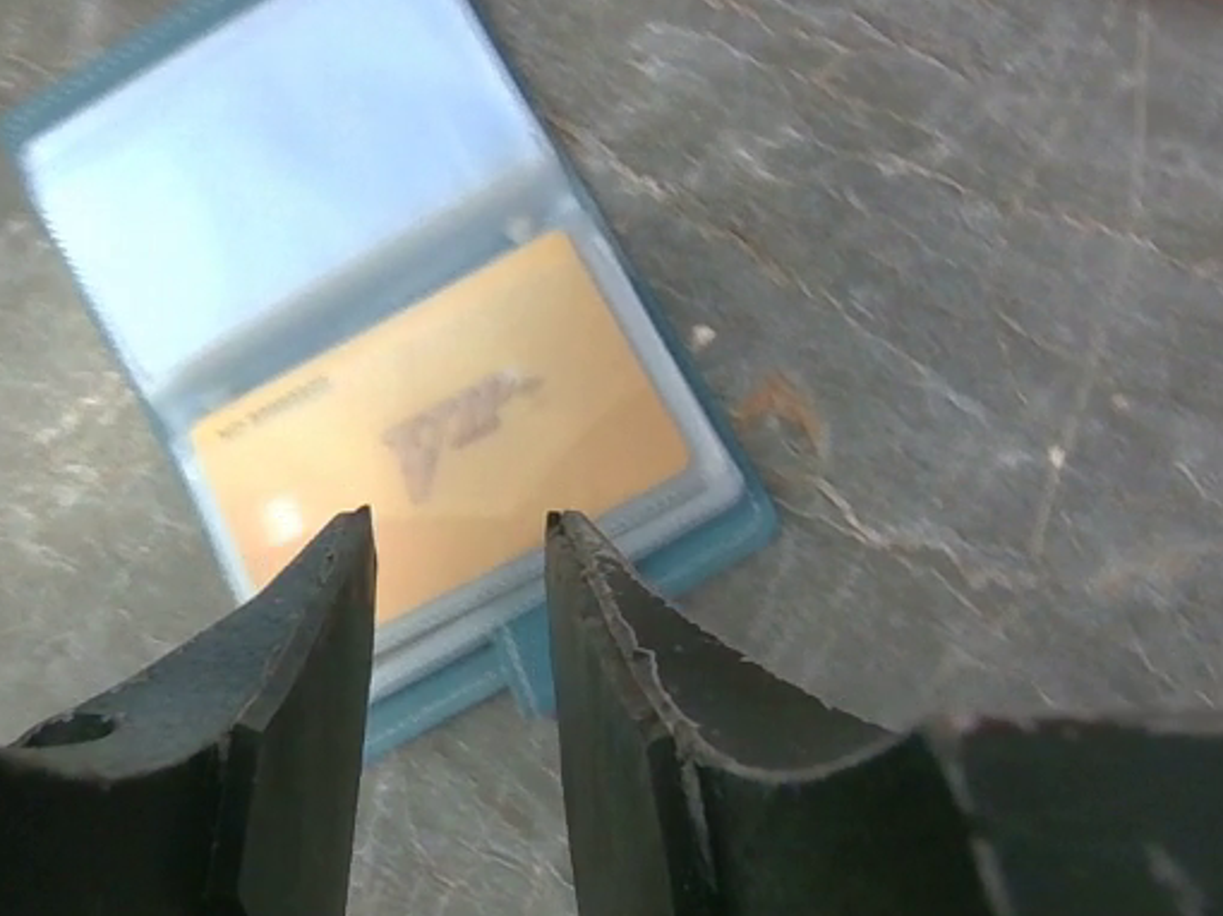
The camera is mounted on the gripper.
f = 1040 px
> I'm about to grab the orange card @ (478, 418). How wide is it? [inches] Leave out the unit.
2
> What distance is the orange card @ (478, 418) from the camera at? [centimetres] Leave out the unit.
20
